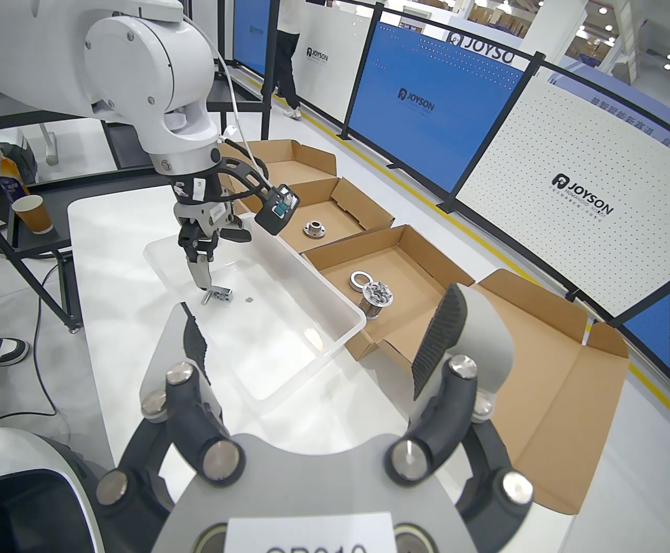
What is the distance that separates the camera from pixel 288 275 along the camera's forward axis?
0.466 metres

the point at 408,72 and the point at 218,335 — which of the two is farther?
the point at 408,72

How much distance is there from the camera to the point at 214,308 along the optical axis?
1.367 feet

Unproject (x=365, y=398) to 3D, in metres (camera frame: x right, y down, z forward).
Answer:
(0.054, 0.183, 0.371)

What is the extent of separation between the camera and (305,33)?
262.1cm

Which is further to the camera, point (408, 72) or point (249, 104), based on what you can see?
point (408, 72)

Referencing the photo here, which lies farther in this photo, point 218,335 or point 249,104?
point 249,104

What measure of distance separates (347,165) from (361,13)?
144.2cm

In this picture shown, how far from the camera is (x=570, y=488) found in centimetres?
21.4

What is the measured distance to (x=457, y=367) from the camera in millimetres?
77

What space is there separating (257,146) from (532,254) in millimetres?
1931

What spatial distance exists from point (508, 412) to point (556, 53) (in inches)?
125.49

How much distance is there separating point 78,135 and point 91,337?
2336 millimetres

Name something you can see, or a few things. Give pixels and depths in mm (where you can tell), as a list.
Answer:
- paper cup [31, 211]
- bracket [217, 296]: 428 mm

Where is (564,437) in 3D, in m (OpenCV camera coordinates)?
(0.266, 0.182, 0.264)

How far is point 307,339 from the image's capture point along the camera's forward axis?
0.420m

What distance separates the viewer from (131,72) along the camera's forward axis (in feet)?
0.612

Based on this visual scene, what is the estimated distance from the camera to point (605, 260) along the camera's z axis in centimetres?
142.7
